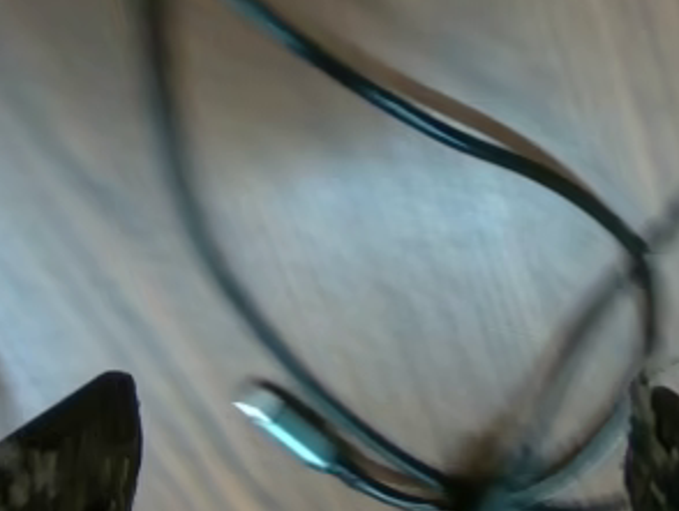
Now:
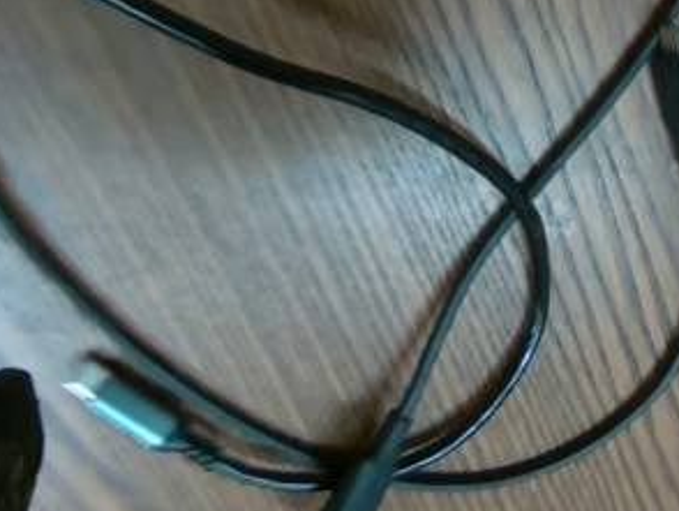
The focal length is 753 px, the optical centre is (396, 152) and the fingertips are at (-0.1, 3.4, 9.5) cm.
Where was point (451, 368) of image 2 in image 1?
[568, 407]
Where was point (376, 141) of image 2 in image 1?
[521, 202]
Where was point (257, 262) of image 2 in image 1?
[411, 306]
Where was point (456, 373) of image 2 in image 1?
[571, 412]
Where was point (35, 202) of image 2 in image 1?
[231, 243]
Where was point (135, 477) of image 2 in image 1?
[281, 494]
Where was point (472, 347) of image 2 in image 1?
[587, 390]
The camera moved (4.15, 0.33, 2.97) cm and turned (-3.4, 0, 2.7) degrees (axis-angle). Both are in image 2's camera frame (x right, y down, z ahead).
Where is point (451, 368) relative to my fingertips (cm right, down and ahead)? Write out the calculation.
In image 1: (568, 407)
Lens distortion: small
With the camera's turn undone = (568, 407) rotated by (3.4, 0, -2.7) degrees = (576, 350)
Disparity in x = 576 - 451 = 125 px
Pixels from centre = 576 - 396 = 180 px
Depth = (focal length * move right - pixels from centre * move ahead) / disparity = (753 * 4.15 - 180 * 2.97) / 125 = (3124.95 - 534.6) / 125 = 2590.35 / 125 = 20.7 cm
Right of the camera = (x - centre x) * depth / focal length = (451 - 396) * 20.7 / 753 = 1.5 cm
Down from the camera = (y - centre y) * depth / focal length = (368 - 152) * 20.7 / 753 = 5.9 cm
From the fingertips = (right, down, depth) - fingertips = (1.5, 5.9, 20.7) - (-0.1, 3.4, 9.5) = (1.6, 2.5, 11.2) cm
Between the fingers? no
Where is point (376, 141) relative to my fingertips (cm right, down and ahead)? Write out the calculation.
In image 1: (521, 202)
Lens distortion: small
With the camera's turn undone = (521, 202) rotated by (3.4, 0, -2.7) degrees = (522, 151)
Disparity in x = 522 - 376 = 146 px
Pixels from centre = 522 - 396 = 126 px
Depth = (focal length * move right - pixels from centre * move ahead) / disparity = (753 * 4.15 - 126 * 2.97) / 146 = (3124.95 - 374.22) / 146 = 2750.73 / 146 = 18.8 cm
Right of the camera = (x - centre x) * depth / focal length = (376 - 396) * 18.8 / 753 = -0.5 cm
Down from the camera = (y - centre y) * depth / focal length = (141 - 152) * 18.8 / 753 = -0.3 cm
From the fingertips = (right, down, depth) - fingertips = (-0.5, -0.3, 18.8) - (-0.1, 3.4, 9.5) = (-0.4, -3.7, 9.3) cm
Between the fingers? no
